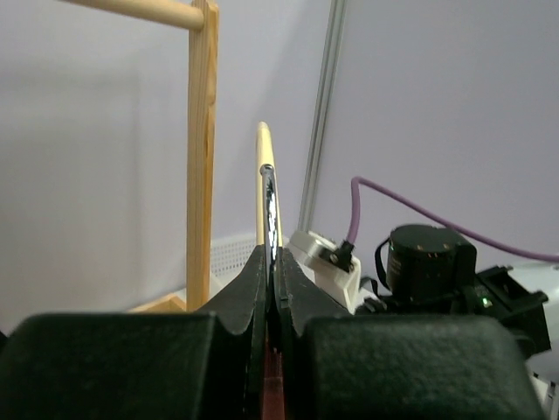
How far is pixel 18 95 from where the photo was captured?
18.80 inches

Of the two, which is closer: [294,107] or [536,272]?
[536,272]

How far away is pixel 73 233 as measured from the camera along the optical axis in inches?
23.39

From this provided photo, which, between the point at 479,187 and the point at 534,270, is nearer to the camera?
the point at 534,270

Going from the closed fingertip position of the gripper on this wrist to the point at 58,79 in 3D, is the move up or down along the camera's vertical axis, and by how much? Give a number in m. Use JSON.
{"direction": "up", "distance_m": 0.220}

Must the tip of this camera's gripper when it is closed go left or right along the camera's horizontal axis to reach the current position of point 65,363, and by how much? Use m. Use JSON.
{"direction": "left", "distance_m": 0.018}

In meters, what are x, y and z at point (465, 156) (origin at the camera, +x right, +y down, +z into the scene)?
(0.416, -0.128, 0.764)

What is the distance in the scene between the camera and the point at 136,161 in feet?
2.092

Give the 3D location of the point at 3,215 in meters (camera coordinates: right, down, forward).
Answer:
(-0.420, 0.004, 0.510)

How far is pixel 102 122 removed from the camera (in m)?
0.571

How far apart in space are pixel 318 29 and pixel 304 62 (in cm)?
9.5

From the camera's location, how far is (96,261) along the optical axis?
2.108 feet

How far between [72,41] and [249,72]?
36.1 cm

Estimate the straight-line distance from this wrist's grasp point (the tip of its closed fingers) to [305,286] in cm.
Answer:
5.1

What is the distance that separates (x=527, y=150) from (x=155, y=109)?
0.738m

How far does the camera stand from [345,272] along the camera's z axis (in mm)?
277

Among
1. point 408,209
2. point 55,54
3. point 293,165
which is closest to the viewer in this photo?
point 55,54

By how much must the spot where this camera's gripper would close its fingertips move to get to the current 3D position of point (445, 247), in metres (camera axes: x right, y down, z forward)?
(0.139, 0.009, 0.133)

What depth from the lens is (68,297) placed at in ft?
2.051

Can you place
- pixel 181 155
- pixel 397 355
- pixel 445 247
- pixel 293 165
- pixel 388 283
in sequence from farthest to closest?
pixel 293 165
pixel 181 155
pixel 388 283
pixel 445 247
pixel 397 355

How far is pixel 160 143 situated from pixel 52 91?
195mm

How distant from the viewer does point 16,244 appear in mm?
535

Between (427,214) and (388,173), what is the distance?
0.163 m

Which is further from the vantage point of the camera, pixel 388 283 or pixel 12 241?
pixel 12 241

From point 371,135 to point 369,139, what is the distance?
0.013 meters

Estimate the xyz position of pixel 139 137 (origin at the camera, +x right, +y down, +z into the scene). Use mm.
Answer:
(-261, -139, 626)

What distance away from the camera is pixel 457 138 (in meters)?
0.768
